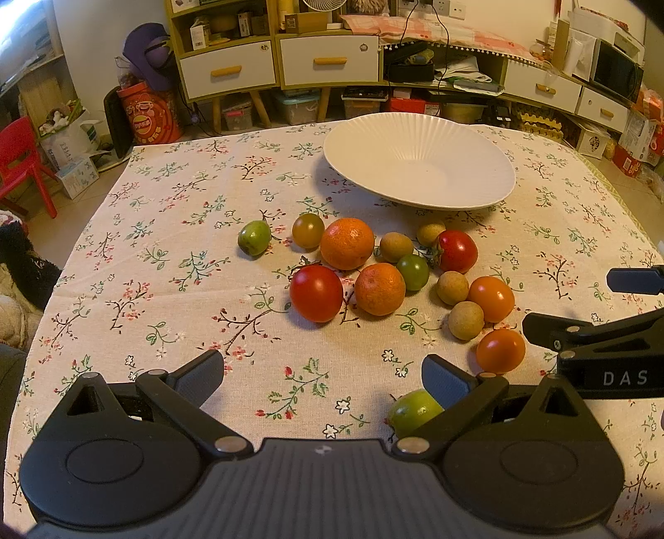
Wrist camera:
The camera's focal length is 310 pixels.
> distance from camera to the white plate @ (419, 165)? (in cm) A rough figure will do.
34 cm
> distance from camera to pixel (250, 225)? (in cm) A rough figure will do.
26 cm
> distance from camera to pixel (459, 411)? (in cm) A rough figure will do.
7 cm
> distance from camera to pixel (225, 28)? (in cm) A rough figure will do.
87 cm
